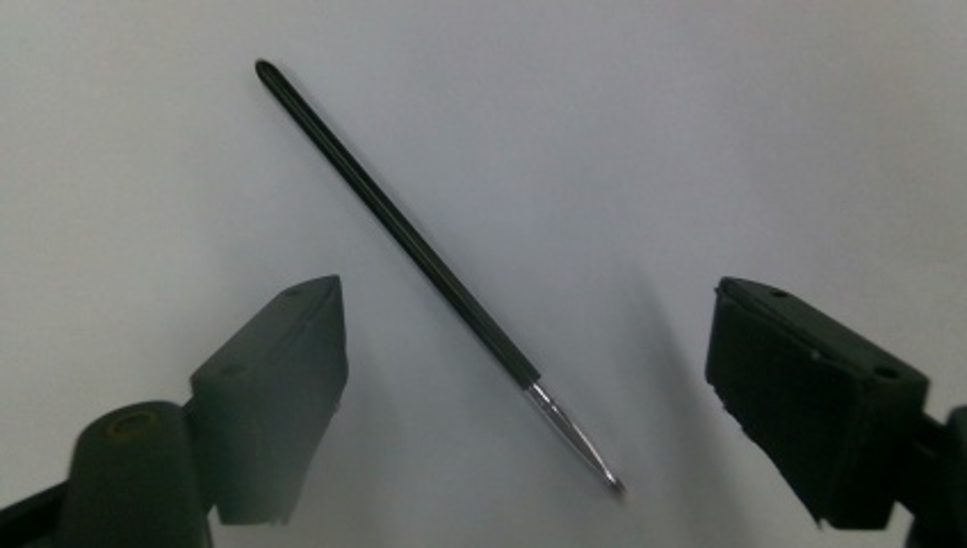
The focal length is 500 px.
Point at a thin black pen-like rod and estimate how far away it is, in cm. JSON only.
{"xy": [512, 359], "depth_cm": 12.8}
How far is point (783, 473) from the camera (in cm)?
7.7
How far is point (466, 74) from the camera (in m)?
0.14
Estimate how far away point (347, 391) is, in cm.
13.2
